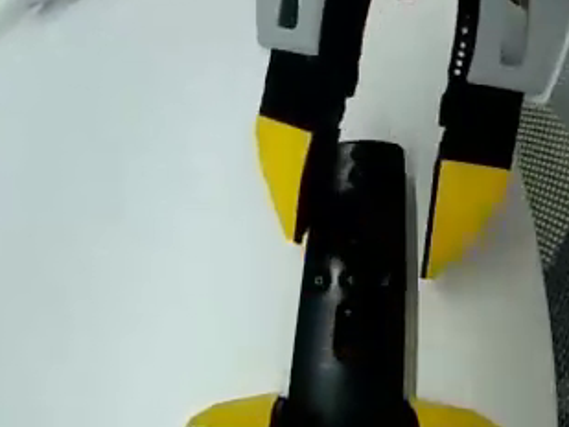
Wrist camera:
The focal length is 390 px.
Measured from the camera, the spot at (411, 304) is 146 mm away.
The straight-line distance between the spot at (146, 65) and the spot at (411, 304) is 243 mm.
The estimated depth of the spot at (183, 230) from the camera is 181 mm.
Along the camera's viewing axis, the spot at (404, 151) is 173 mm out.
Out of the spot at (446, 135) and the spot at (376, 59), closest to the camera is the spot at (446, 135).
